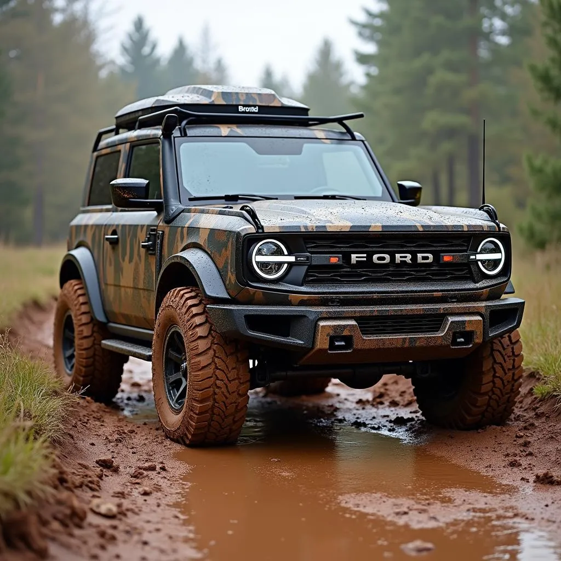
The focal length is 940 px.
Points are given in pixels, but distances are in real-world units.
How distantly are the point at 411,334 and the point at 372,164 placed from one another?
7.03 ft

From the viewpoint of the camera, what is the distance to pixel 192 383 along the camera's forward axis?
5.68 meters

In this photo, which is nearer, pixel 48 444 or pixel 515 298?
pixel 48 444

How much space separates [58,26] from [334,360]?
39.8 metres

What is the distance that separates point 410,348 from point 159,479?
166 centimetres

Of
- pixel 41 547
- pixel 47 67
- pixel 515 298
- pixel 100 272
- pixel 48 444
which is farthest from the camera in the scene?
pixel 47 67

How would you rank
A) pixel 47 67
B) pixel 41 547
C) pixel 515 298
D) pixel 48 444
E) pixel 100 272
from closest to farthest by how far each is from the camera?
pixel 41 547 → pixel 48 444 → pixel 515 298 → pixel 100 272 → pixel 47 67

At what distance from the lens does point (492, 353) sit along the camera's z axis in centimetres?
616

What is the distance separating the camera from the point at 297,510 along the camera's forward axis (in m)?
4.54

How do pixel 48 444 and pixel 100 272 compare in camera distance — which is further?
pixel 100 272

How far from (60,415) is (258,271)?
4.96 feet

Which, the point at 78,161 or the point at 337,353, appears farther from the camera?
the point at 78,161

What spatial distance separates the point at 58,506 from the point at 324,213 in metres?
2.56

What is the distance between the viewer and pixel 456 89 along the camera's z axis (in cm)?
3481

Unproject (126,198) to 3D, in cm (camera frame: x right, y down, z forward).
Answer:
(-106, -57, 650)

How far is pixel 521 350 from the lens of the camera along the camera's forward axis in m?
6.23

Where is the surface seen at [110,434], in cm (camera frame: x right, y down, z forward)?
(-114, 103, 632)

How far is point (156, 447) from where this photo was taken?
5934 millimetres

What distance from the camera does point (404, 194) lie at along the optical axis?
23.9 feet

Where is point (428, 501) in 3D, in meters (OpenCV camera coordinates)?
(0.74, 1.11, 4.72)

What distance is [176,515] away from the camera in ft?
14.5

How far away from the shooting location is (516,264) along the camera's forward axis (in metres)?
14.6

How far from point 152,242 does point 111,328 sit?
48.4 inches
